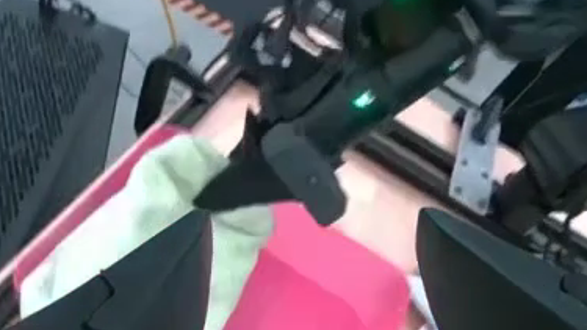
distance between pixel (572, 163) and pixel (576, 233) (inches):
6.8
farther from viewpoint pixel (115, 286) vs pixel (318, 130):
pixel (318, 130)
distance between pixel (138, 114) and pixel (136, 32) (inches):
54.0
distance between pixel (52, 99) and pixel (318, 130) (inches):
26.2
